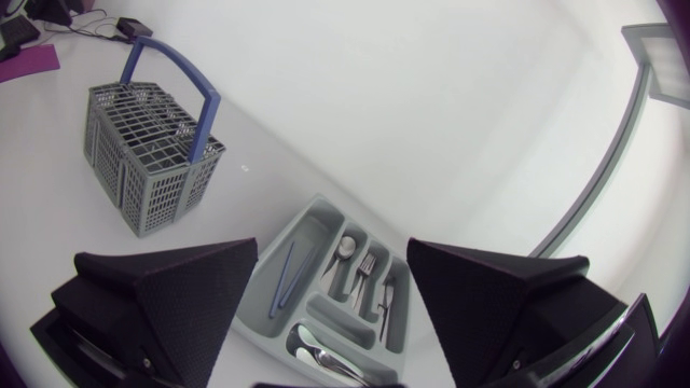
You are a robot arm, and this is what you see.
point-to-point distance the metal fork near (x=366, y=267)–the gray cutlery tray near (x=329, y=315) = 192 mm.
